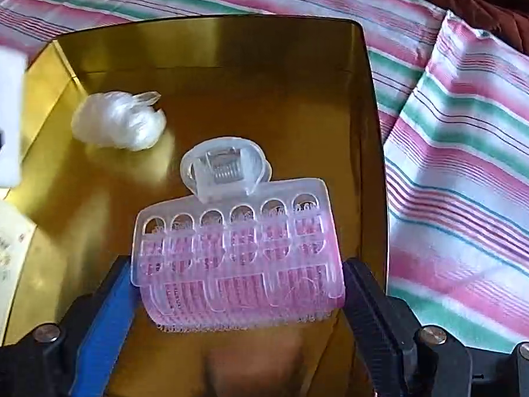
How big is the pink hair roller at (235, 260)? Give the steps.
Actual size ≈ 6.4 cm
Edges: (227, 137), (241, 329)
Apparent size = √((241 − 227)² + (329 − 137)²) = 193 px
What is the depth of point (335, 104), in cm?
26.3
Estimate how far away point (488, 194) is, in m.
0.207
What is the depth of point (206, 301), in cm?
10.4
